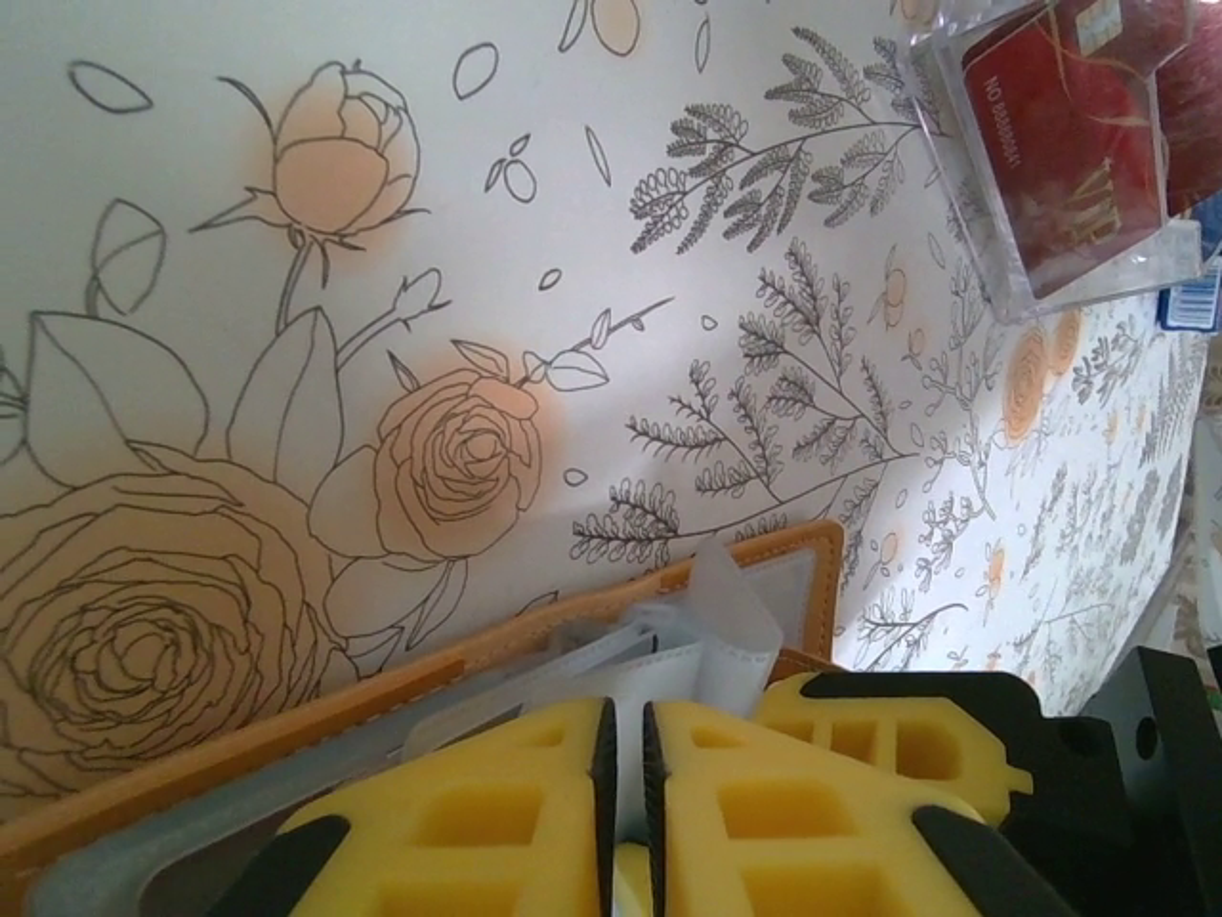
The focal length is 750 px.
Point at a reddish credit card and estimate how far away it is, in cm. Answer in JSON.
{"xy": [1062, 113], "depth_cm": 16.9}
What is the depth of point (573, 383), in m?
0.111
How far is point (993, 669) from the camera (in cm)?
29.2
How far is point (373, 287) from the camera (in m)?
0.087
